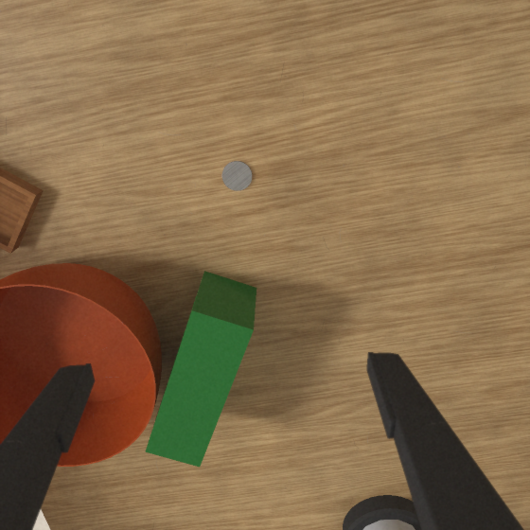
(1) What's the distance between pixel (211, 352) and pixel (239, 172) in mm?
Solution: 141 millimeters.
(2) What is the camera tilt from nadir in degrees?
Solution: 23 deg.
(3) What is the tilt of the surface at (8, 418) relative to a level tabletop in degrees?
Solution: 83 deg.
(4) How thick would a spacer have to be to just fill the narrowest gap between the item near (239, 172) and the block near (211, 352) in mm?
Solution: 76 millimeters.
